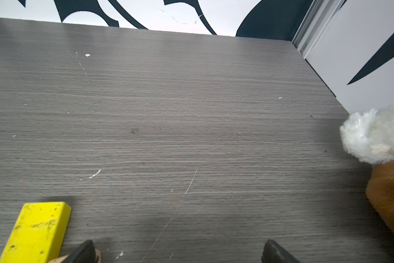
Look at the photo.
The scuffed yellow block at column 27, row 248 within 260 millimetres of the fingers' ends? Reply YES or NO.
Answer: YES
